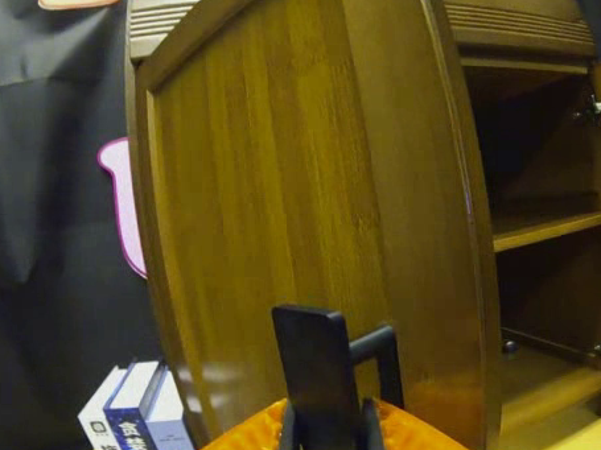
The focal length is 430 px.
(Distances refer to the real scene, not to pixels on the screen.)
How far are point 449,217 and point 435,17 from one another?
0.07m

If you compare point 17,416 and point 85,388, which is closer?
point 17,416

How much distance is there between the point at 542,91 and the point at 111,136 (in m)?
0.68

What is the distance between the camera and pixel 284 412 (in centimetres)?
12.5

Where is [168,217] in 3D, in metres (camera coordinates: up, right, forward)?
(0.006, -0.100, 0.308)

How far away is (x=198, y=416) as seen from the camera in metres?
0.32

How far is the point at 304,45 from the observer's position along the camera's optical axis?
6.36 inches

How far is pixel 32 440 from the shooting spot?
0.50m

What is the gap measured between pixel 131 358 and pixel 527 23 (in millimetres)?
811

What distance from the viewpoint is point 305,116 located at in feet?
0.55

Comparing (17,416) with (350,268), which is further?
(17,416)

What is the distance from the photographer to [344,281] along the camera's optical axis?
160 mm

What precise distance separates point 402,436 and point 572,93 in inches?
21.38

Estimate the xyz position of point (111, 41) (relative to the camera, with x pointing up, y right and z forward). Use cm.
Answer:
(35.9, -33.7, 62.3)

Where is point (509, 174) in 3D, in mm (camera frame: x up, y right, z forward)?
(91, 340, 625)

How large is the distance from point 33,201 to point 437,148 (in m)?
0.67

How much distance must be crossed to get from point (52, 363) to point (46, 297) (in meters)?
0.13

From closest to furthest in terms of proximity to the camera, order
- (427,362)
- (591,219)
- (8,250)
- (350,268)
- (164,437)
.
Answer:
(427,362) < (350,268) < (164,437) < (591,219) < (8,250)

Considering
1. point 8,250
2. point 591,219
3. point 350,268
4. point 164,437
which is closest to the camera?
point 350,268

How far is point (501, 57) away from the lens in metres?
0.38

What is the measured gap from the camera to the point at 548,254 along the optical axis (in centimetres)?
57.8

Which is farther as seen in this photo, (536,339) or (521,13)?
(536,339)

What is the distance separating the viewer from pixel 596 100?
410 millimetres
